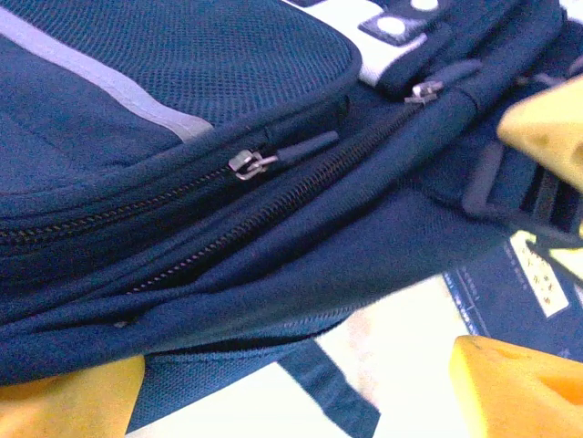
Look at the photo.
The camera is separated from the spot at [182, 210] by 3.9 inches.
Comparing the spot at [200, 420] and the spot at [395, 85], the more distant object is the spot at [200, 420].
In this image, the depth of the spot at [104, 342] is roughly 3.0 inches.
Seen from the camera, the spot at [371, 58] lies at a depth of 6.2 inches.
